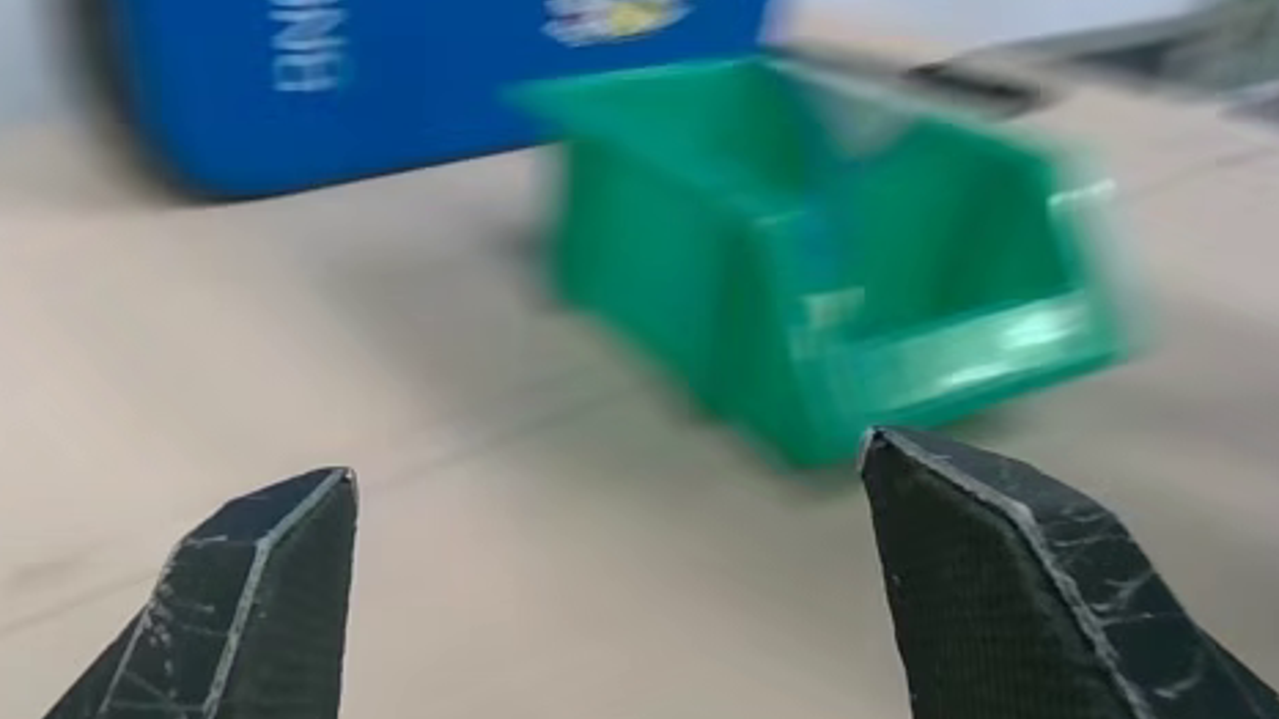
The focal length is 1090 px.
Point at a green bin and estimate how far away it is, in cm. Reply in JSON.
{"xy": [753, 253], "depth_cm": 26.8}
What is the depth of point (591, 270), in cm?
35.4
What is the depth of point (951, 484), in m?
0.083
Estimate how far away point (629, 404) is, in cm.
33.1
